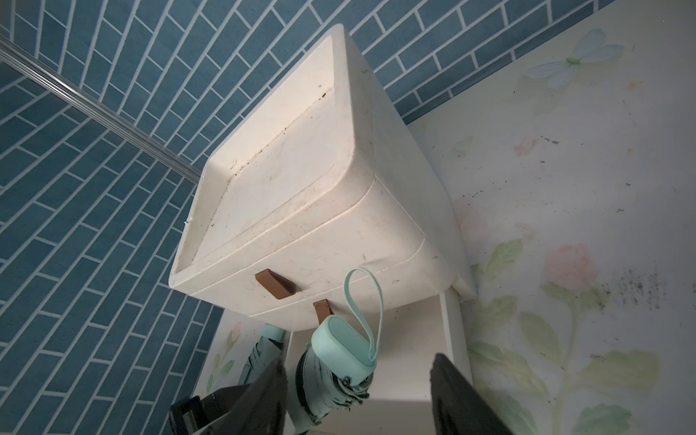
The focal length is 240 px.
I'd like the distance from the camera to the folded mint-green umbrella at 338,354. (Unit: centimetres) 19.2 centimeters
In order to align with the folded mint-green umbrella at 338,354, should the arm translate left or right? left
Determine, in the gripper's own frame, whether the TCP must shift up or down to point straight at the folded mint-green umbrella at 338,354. down
